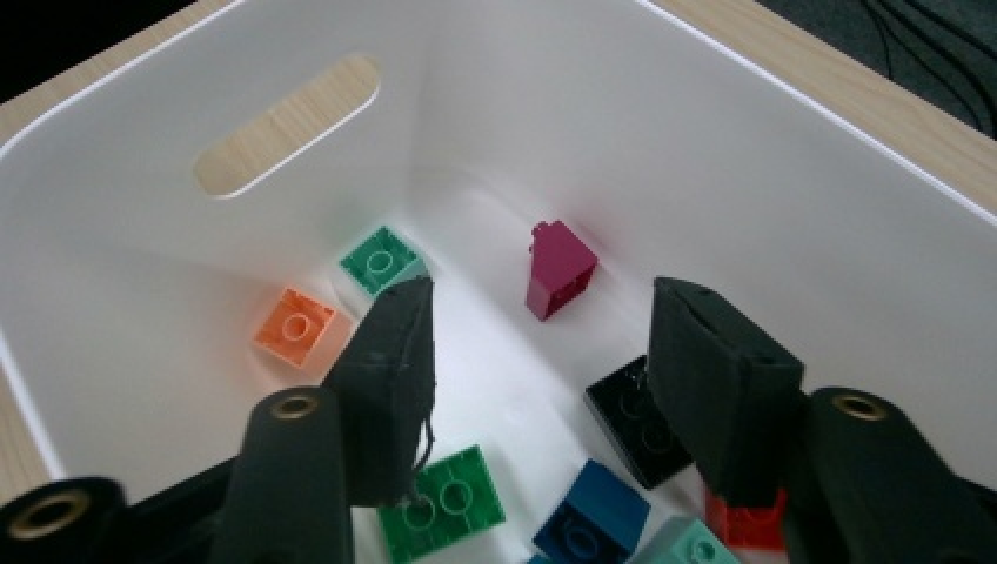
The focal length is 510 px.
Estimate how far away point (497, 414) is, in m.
0.243
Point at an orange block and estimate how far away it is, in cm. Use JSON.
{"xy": [295, 327], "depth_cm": 24.2}
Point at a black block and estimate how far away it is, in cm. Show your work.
Pixel: (636, 417)
Edge pixels: (613, 374), (671, 474)
Size in pixels = √((671 - 613)² + (474 - 374)²) = 116 px
Physical size ≈ 4.6 cm
Distance from the camera = focal length × physical size / size in pixels = 510 × 4.6 / 116 = 20.2 cm
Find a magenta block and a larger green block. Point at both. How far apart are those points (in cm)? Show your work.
Magenta block: pixel (560, 271), depth ≈ 23.7 cm
Larger green block: pixel (447, 499), depth ≈ 20.7 cm
Offset across the image ≈ 10.5 cm
Depth offset = 23.7 - 20.7 = 3.0 cm
Total distance = √(offset across the image² + depth offset²) = √(10.5² + 3.0²) = 10.9 cm
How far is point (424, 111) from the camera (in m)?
0.241
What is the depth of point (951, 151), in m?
0.300
